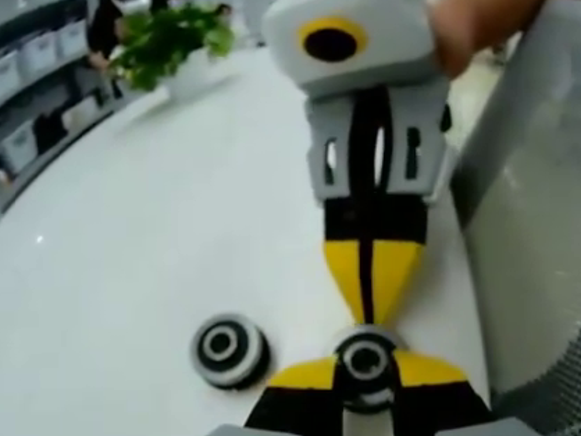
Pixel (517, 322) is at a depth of 14 cm.
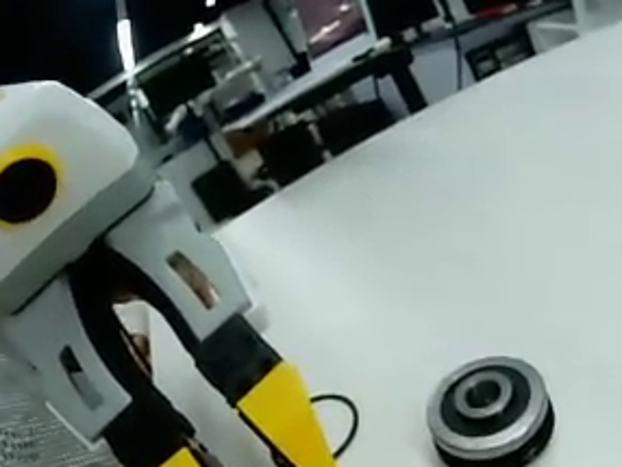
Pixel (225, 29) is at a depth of 430 cm.
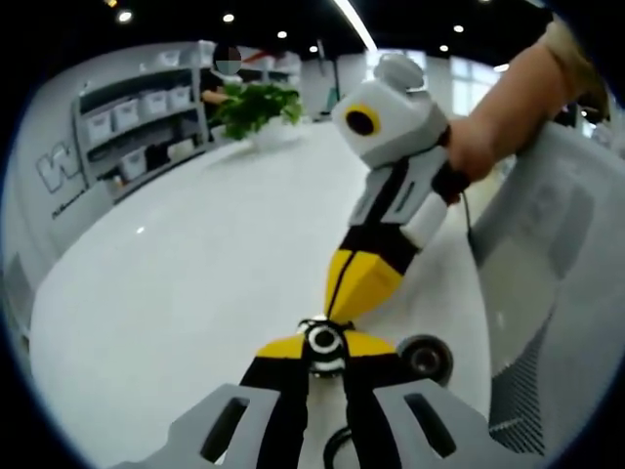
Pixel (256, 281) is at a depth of 19 cm.
